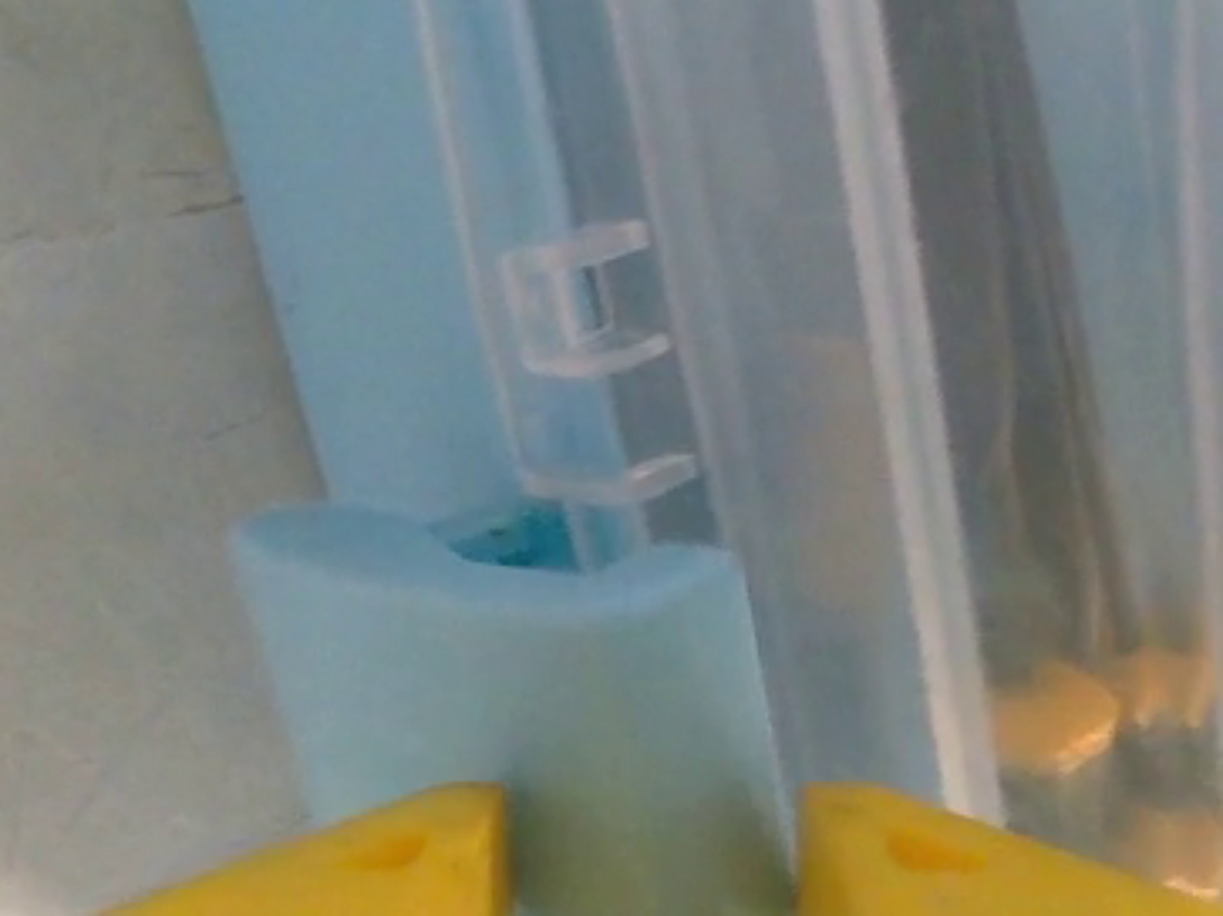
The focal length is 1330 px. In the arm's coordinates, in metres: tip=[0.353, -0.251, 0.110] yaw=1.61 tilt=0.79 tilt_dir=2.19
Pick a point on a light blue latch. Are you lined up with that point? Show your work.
Light blue latch: at (564, 675)
Spot straight below the gripper: (655, 854)
Error right in the picture ~ -0.009 m
Error up in the picture ~ 0.015 m
Picture right, in the arm's axes = (cos(yaw), sin(yaw)) = (cos(1.61), sin(1.61)) = (-0.039, 0.999)
Picture up, in the arm's axes = (-sin(yaw), cos(yaw)) = (-0.999, -0.039)
Move = error right * picture right + error up * picture up = -0.009 * (-0.039, 0.999) + 0.015 * (-0.999, -0.039) = (-0.015, -0.010) m
Goal = tip + move = (0.353, -0.251) + (-0.015, -0.010) = (0.338, -0.261) m
Length of the move = sqrt((-0.015)**2 + (-0.010)**2) = 0.018 m
Lined up (within 0.02 m)? 0.018 < 0.02, so yes
